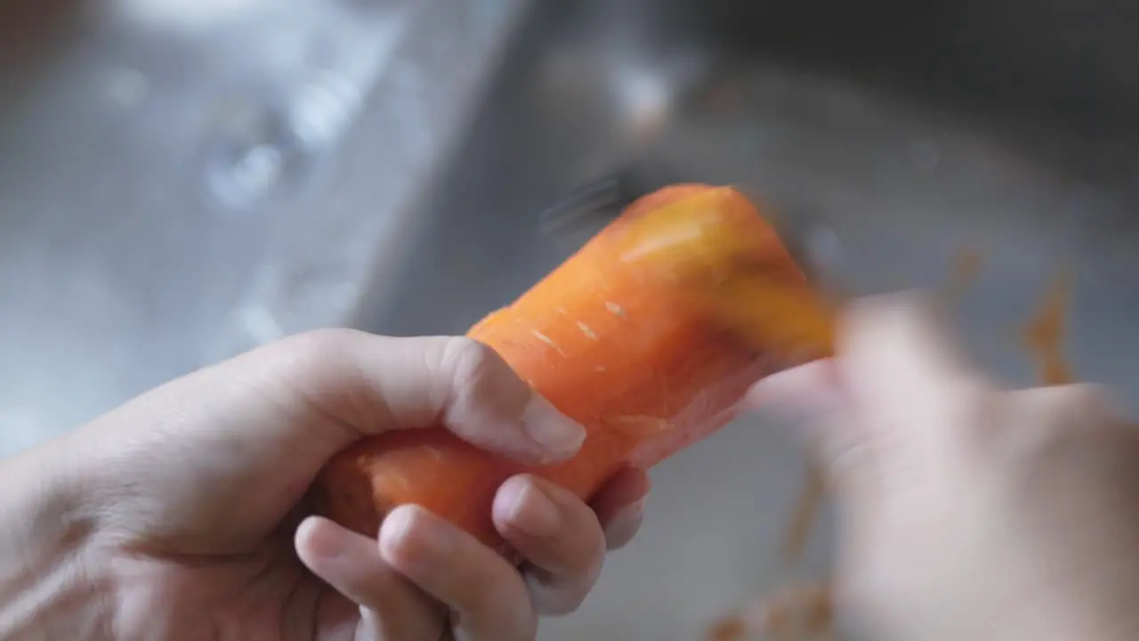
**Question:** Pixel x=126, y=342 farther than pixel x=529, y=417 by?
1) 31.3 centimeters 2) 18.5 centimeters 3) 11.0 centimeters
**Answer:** 2) 18.5 centimeters

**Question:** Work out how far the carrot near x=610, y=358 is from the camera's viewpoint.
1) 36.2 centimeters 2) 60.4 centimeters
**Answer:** 1) 36.2 centimeters

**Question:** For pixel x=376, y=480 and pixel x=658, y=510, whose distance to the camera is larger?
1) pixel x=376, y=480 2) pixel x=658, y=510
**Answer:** 2) pixel x=658, y=510

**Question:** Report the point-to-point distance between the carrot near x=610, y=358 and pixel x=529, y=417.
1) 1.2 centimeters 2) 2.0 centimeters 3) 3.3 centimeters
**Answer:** 3) 3.3 centimeters

